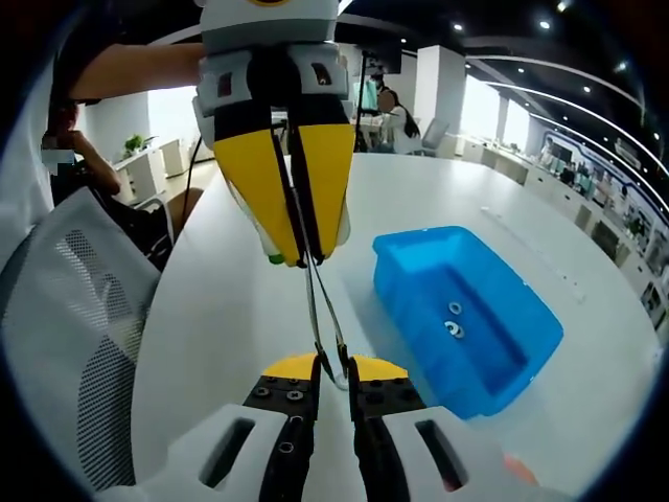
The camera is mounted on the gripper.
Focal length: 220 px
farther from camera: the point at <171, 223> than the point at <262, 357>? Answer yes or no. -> yes
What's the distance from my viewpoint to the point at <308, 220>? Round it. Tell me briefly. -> Somewhere near 7 centimeters.
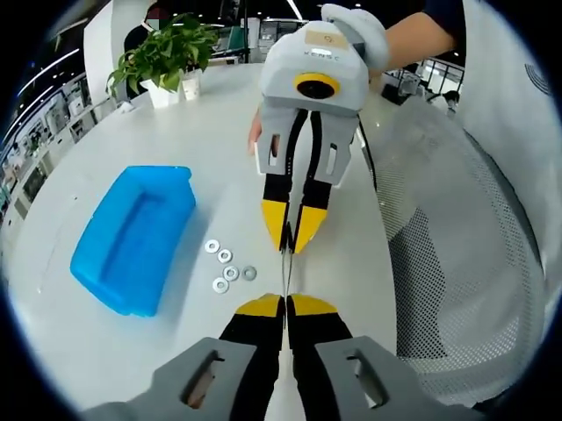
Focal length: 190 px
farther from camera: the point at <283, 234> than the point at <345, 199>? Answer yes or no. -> no
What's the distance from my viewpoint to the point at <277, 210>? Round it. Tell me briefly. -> Somewhere near 15 centimeters.
